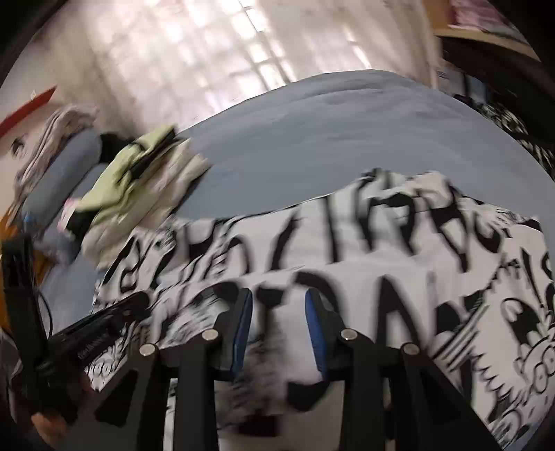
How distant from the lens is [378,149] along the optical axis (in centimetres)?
28.7

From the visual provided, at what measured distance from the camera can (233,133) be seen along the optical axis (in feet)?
1.912

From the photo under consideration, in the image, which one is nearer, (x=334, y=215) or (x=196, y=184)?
(x=334, y=215)

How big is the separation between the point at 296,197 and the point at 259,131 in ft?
1.098

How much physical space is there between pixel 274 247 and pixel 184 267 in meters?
0.120

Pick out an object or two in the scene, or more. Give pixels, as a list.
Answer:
- thin black cable (50, 319)

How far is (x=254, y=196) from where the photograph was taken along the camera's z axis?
313mm

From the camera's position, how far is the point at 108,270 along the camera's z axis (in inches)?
9.98

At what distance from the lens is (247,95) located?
1.003 meters

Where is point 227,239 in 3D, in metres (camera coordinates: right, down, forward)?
(-0.058, 0.001, 0.239)

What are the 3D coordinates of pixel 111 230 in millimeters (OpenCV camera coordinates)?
(-309, -14, 303)

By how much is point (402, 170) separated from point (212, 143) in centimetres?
56.0

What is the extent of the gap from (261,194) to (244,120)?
18.79 inches

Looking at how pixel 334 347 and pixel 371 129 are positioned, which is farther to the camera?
pixel 371 129

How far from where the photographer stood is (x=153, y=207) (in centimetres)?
33.6

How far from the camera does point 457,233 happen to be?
14.2 cm

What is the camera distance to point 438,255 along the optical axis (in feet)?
0.462

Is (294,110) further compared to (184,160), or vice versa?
(294,110)
